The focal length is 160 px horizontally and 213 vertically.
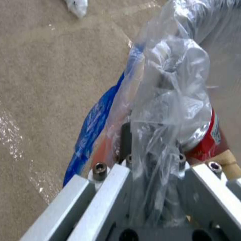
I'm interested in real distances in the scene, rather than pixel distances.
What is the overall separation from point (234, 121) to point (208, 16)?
4.79 inches

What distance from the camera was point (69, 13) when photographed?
64.9 cm

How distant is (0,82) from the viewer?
15.86 inches

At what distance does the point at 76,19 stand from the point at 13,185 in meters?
0.52

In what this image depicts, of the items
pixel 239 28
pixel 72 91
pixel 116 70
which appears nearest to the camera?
pixel 239 28

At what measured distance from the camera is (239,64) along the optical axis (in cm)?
15.3

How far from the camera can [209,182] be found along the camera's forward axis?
7.3cm

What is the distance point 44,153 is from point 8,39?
0.28 metres

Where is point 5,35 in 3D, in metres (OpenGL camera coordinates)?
(-0.320, 0.179, -0.472)

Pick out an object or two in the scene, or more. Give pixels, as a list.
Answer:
- crinkly clear liner [170,84]

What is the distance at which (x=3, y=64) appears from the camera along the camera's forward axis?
427mm

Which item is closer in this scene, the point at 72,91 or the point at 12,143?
the point at 12,143

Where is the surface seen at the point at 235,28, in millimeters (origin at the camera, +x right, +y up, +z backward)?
(95, 57, -129)

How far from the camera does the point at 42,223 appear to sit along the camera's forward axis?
0.07m

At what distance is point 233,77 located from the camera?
164 mm

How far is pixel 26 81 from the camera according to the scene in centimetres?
43.2

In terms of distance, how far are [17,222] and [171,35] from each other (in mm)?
336

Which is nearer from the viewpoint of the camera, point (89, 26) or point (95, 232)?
point (95, 232)
